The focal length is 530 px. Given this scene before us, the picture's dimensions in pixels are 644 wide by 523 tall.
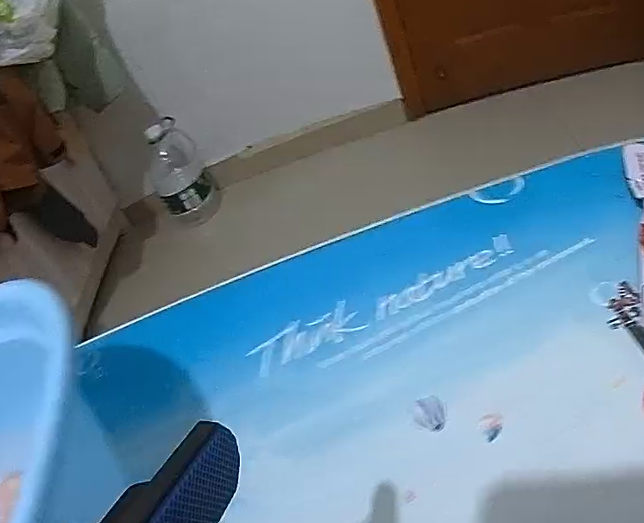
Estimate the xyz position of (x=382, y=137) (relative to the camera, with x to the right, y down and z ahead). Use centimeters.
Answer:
(17.4, -37.1, 156.1)

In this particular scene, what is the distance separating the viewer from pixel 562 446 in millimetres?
181

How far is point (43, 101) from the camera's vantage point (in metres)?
1.079

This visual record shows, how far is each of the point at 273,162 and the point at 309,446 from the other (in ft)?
4.828

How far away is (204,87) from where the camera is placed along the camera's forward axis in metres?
1.498

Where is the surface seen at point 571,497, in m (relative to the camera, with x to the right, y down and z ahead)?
(0.087, 0.088, 0.165)

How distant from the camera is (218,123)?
1.577 meters

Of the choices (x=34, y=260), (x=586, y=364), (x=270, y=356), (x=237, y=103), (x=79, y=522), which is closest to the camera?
(x=79, y=522)

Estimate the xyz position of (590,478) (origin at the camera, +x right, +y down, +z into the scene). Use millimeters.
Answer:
(96, 82, 167)

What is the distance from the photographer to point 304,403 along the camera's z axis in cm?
25.1

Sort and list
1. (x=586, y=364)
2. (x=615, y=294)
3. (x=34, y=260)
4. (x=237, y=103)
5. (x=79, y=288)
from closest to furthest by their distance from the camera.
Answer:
1. (x=586, y=364)
2. (x=615, y=294)
3. (x=34, y=260)
4. (x=79, y=288)
5. (x=237, y=103)

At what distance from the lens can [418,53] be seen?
144.0cm

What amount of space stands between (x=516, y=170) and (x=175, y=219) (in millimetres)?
1045

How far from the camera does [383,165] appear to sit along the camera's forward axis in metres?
1.446

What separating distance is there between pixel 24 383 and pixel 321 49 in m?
1.360

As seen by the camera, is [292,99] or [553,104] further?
[292,99]

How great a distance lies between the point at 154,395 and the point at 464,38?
4.628ft

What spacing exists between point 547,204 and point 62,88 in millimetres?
1224

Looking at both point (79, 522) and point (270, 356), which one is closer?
point (79, 522)

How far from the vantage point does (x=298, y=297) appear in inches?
12.29

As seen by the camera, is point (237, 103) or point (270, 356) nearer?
point (270, 356)

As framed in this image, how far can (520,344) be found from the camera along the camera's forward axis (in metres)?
0.226

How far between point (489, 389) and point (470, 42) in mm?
1425
